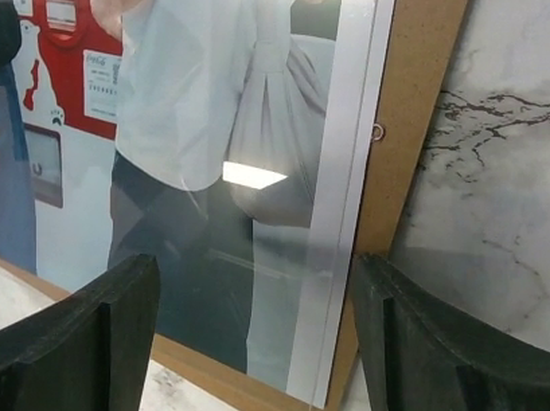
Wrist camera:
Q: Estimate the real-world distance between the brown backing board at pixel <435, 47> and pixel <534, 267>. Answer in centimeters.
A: Around 6.2 centimeters.
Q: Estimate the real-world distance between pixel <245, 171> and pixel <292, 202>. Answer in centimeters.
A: Around 1.8 centimeters.
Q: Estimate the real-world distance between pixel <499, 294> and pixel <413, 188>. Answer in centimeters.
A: Around 3.7 centimeters.
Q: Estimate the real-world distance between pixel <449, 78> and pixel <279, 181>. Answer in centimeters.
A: Around 5.7 centimeters.
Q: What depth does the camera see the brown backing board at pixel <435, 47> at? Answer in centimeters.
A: Around 12.8 centimeters.
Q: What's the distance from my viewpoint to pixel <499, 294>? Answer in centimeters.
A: Around 14.3 centimeters.
